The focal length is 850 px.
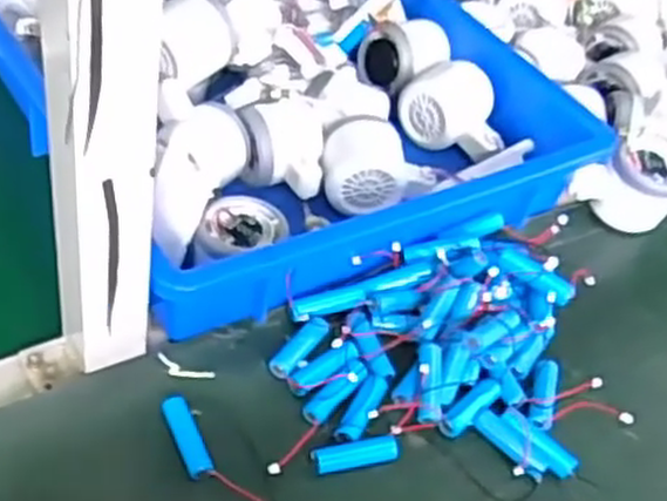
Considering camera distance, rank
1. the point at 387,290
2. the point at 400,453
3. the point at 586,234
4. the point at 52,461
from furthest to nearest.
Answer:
the point at 586,234
the point at 387,290
the point at 400,453
the point at 52,461

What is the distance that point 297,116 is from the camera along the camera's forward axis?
645mm

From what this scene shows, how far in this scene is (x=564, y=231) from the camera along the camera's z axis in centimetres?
71.4

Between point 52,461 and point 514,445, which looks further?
point 514,445

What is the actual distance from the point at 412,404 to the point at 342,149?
20.6cm

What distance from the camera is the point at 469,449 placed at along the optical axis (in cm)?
52.7

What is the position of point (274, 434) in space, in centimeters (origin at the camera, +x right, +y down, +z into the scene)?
(-3.5, 11.0, 50.0)

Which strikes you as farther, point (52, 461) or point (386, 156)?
point (386, 156)

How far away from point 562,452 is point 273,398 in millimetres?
175

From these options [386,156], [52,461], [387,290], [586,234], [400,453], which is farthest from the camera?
[586,234]

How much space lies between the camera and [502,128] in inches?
28.36

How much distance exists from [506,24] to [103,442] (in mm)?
546

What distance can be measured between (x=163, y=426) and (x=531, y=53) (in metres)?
0.497

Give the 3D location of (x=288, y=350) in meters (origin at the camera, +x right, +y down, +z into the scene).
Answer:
(-0.029, 0.064, 0.539)

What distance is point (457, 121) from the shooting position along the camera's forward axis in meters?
0.706

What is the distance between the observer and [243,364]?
0.531 metres

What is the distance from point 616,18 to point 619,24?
0.017m

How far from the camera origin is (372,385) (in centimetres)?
53.4

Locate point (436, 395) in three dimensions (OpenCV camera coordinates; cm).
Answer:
(6.2, 9.1, 53.5)

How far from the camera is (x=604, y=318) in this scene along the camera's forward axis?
638 millimetres

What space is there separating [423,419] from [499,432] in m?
0.047

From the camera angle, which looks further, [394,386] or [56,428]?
[394,386]

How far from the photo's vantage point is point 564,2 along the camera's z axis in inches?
33.49
